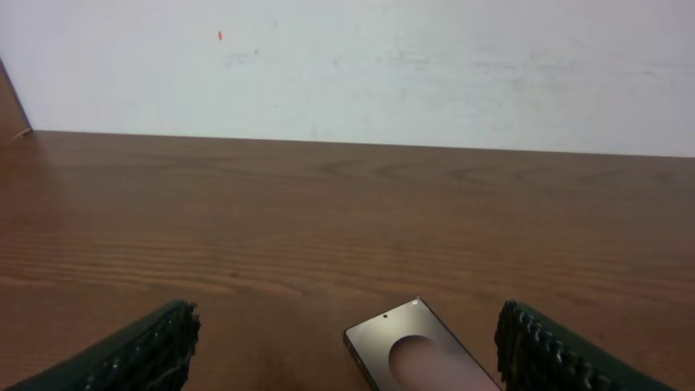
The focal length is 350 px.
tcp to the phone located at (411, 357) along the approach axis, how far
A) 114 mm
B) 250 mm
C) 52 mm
A)
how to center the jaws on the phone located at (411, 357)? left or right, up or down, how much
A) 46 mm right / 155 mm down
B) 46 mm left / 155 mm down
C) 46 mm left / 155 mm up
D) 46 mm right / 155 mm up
A)
